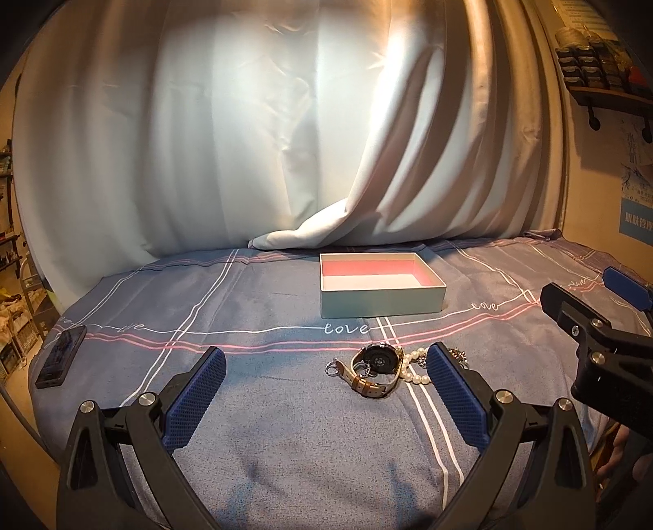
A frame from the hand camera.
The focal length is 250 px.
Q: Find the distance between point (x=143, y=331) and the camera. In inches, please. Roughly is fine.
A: 13 inches.
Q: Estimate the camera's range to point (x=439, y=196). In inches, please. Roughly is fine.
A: Somewhere near 21 inches.
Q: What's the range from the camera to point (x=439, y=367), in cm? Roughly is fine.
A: It's 9 centimetres away.
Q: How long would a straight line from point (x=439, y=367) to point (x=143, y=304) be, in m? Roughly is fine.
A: ~0.52 metres
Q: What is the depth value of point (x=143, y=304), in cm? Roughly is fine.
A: Estimated at 41 centimetres.
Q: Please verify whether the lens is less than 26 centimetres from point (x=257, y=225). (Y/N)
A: N
